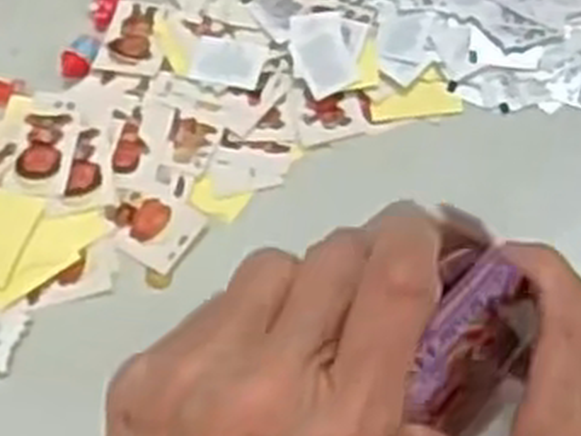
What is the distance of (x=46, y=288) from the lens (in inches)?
18.91

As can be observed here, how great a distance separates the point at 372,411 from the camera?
25.3 centimetres

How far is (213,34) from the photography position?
0.51 meters

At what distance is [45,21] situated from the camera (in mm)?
541

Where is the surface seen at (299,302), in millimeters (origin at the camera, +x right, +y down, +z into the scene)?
(3, 21, 275)

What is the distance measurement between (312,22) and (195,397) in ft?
0.91

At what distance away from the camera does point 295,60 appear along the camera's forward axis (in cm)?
49.8

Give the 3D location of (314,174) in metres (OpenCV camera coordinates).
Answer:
(0.011, -0.019, 0.480)

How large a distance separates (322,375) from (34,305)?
0.804 ft

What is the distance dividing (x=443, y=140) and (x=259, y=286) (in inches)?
8.29

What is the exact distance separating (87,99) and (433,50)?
0.16 m

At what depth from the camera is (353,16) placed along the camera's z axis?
503 mm

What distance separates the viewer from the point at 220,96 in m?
0.50

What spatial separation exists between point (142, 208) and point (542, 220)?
173 millimetres

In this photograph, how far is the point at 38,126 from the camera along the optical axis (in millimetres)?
505

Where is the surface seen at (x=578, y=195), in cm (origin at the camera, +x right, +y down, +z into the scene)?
(12.6, -1.0, 45.9)

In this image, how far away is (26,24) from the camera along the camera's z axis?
1.776ft
